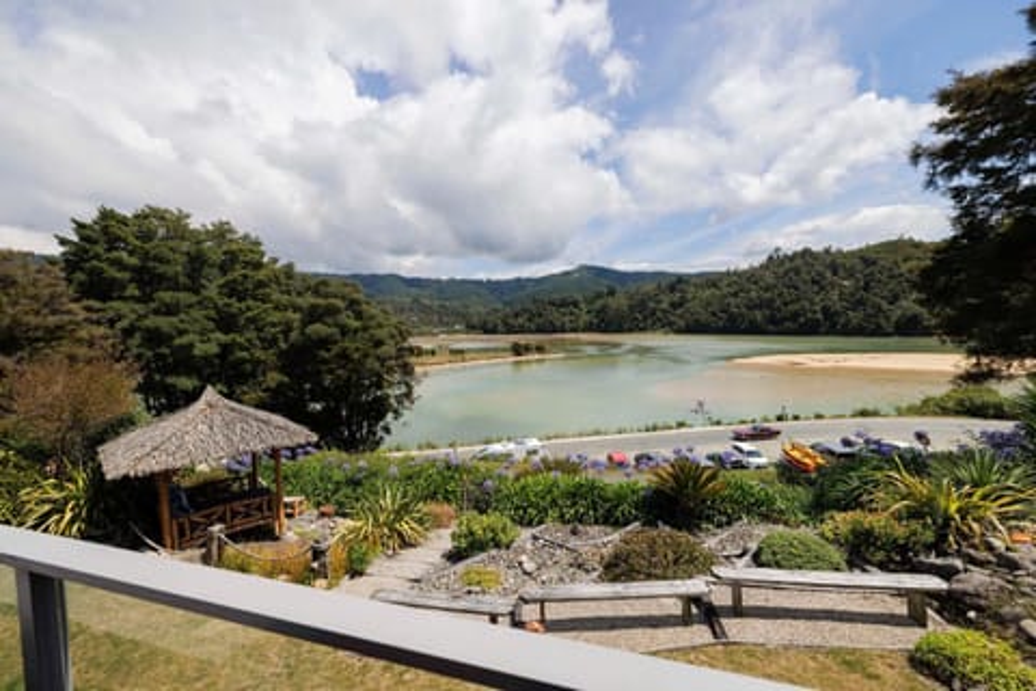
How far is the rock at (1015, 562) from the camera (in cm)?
523.8
